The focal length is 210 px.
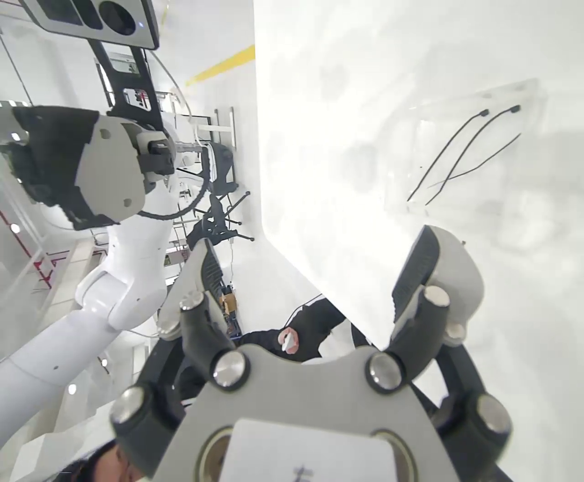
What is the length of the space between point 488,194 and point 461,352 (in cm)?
15.2

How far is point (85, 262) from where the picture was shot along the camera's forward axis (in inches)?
154.68

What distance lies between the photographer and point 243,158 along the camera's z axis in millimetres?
2415

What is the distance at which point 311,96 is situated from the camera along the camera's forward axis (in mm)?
322

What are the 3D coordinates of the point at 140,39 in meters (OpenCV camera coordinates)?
(-0.125, -0.137, 0.150)

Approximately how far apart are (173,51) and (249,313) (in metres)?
5.770

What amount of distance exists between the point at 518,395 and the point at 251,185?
2.444 m

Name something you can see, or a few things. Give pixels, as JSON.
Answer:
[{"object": "clear tray", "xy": [524, 136]}]

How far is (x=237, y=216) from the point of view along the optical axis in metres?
3.156

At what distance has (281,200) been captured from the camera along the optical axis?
0.469 metres

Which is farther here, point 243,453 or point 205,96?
point 205,96

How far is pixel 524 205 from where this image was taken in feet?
0.500

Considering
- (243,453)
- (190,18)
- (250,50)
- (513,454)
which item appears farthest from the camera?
(190,18)

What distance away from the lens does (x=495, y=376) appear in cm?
18.8

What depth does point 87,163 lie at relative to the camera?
0.110 m

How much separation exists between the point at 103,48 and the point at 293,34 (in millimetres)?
278

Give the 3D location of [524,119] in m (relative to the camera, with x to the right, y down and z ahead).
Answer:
(0.153, -0.075, 0.145)
